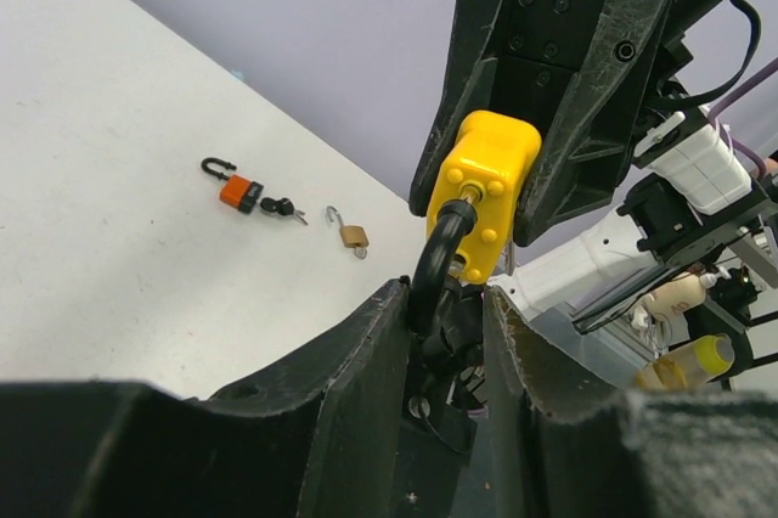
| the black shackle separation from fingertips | 2 cm |
